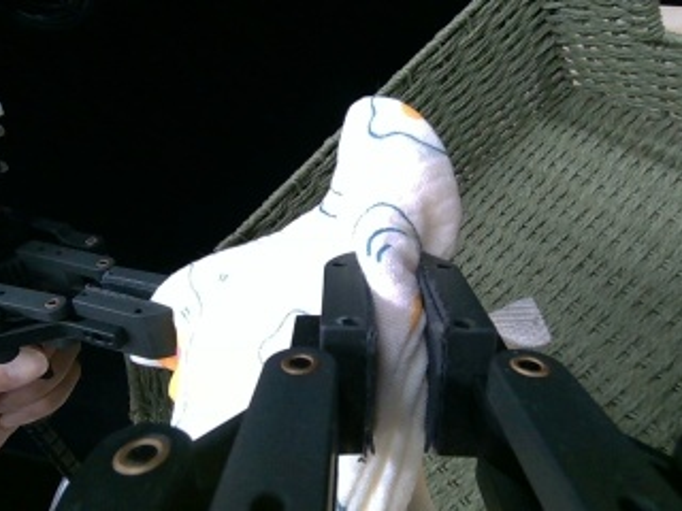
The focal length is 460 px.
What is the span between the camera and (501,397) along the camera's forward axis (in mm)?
65

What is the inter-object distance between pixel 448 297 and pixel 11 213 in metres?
0.228

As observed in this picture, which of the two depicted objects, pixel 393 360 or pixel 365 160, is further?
pixel 365 160

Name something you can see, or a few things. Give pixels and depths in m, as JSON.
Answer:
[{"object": "cloth", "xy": [391, 211], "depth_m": 0.110}]

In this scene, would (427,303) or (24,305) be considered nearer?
(427,303)

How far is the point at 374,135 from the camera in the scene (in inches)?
5.23

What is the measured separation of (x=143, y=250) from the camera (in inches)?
37.91

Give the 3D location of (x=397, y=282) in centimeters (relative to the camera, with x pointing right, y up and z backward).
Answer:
(1.1, -0.5, -9.0)

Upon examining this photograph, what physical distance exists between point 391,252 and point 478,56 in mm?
284

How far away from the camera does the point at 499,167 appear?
0.371 meters

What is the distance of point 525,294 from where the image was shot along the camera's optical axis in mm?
300

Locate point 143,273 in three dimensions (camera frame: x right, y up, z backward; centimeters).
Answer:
(-8.4, -0.8, -19.6)

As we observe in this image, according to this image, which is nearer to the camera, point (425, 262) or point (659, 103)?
point (425, 262)

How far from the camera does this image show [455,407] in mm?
76

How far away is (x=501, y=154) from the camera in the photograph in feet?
1.228

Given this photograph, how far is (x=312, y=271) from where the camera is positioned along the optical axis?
132mm

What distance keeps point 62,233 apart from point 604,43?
34.3 centimetres
